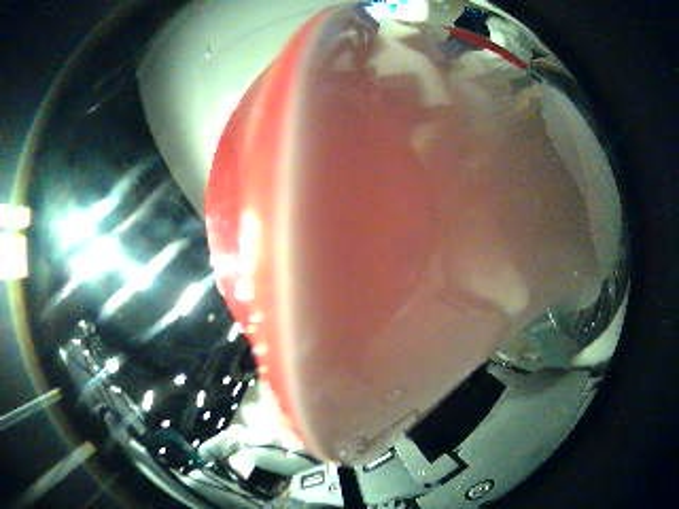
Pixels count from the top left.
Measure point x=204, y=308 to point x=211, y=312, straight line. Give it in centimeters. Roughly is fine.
approx. 22 cm

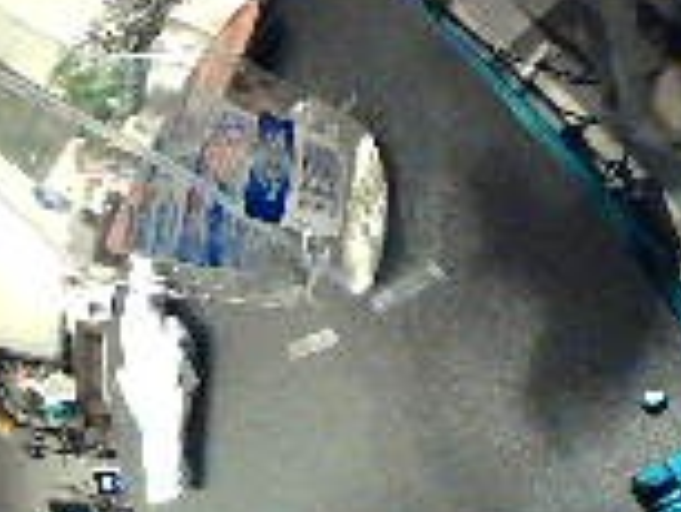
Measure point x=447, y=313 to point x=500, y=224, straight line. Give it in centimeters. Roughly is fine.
approx. 5 cm

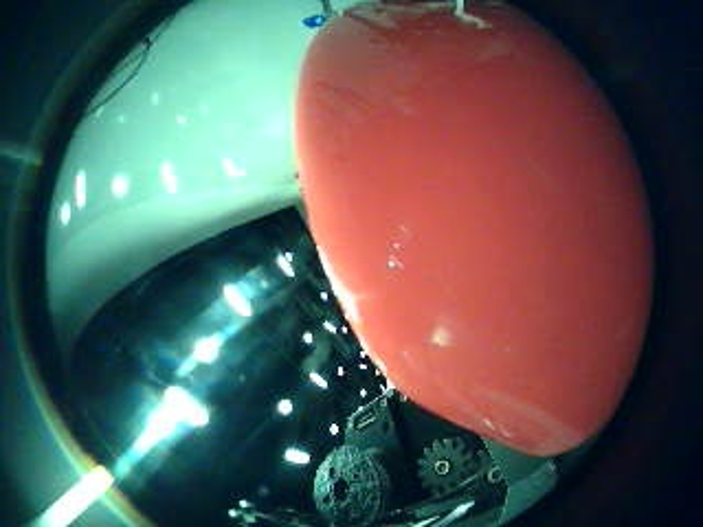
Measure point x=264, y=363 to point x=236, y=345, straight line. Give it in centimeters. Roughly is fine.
approx. 70 cm

